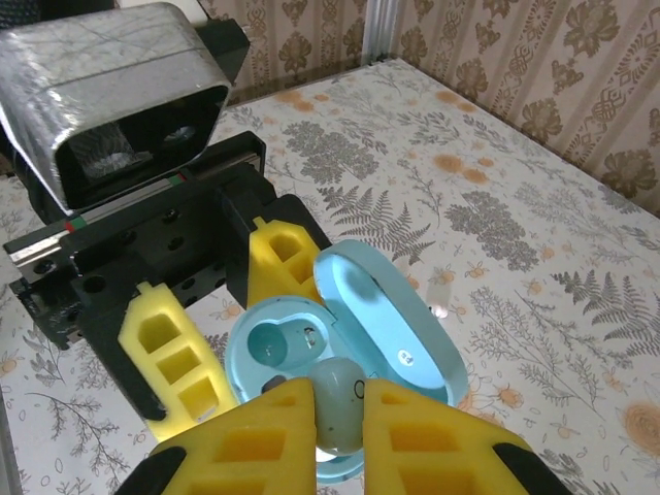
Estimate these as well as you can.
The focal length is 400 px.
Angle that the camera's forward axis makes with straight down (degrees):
40
